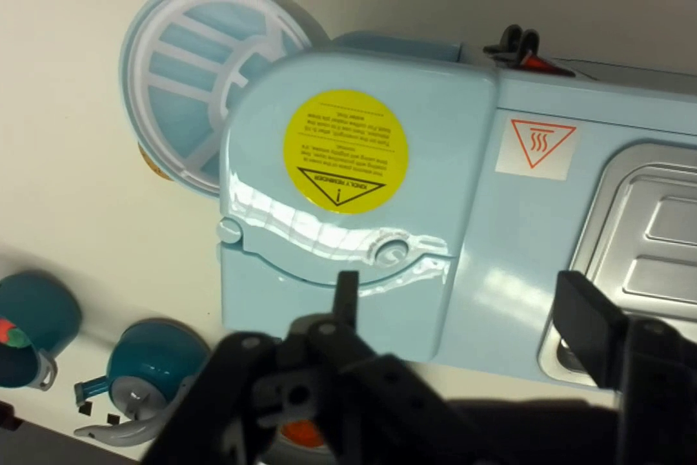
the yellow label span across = 6.5 cm
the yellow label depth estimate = 24.2 cm
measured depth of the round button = 26.4 cm
